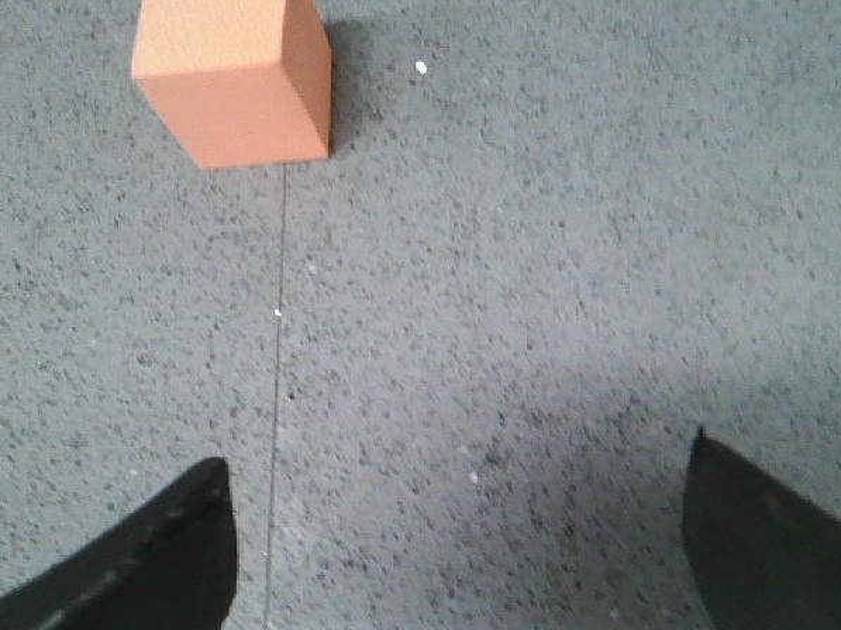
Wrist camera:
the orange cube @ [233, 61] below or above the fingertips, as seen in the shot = above
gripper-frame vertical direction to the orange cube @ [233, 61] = up
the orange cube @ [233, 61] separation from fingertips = 21 cm
